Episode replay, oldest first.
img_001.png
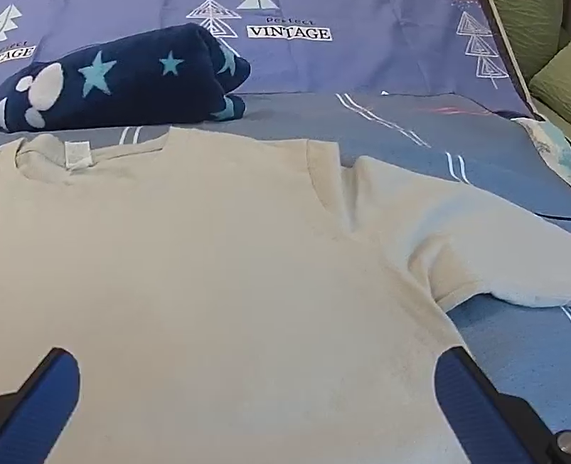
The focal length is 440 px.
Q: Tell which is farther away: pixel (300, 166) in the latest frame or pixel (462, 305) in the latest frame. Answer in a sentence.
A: Pixel (300, 166) in the latest frame is farther.
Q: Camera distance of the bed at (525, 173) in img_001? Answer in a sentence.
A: I'd say 463mm.
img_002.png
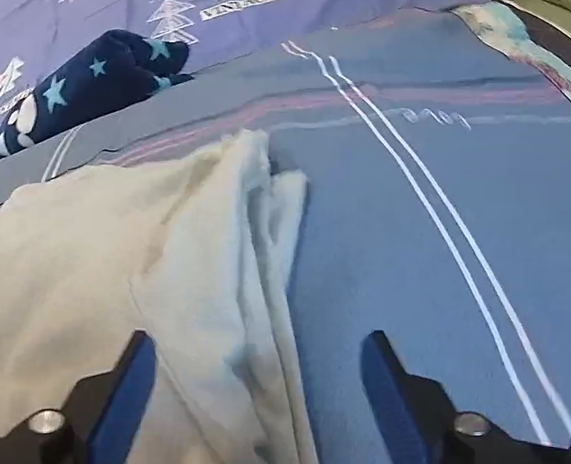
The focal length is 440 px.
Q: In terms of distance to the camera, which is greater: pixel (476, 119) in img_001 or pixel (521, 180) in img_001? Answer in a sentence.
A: My answer is pixel (476, 119) in img_001.
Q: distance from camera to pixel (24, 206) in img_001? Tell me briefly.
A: Somewhere near 286mm.
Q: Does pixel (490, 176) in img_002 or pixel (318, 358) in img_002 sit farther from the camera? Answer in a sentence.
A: The farther one is pixel (490, 176) in img_002.
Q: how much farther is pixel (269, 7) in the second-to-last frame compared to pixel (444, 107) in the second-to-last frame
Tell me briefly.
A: By about 146mm.
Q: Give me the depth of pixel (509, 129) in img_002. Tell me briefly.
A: Approximately 335mm.
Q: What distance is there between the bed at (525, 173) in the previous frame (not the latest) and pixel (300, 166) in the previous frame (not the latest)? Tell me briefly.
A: Just about 299mm.
